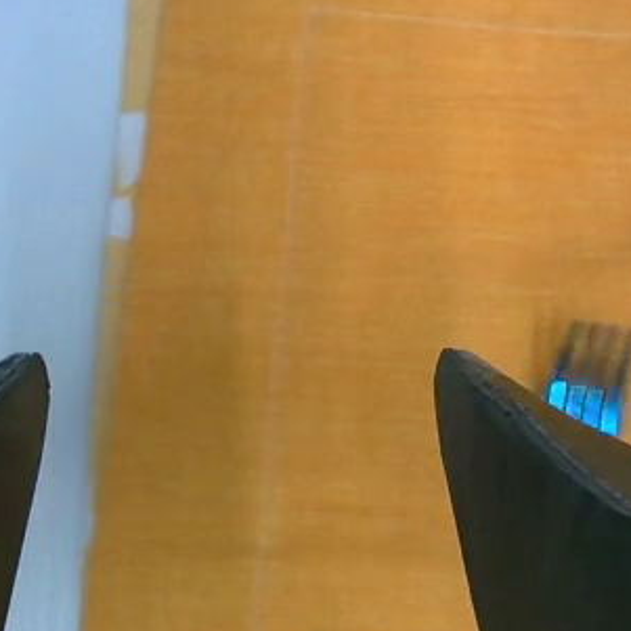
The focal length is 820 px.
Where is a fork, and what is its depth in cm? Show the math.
Location: (592, 363)
Endpoints: (549, 369), (627, 382)
Size in the image = sqrt((627 - 549)^2 + (382 - 369)^2) = 79 px
Physical size: about 2.3 cm
Distance = focal length * physical size / size in the image = 820 * 2.3 / 79 = 23.9 cm
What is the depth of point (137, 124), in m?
0.26
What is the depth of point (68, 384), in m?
0.24
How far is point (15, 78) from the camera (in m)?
0.26
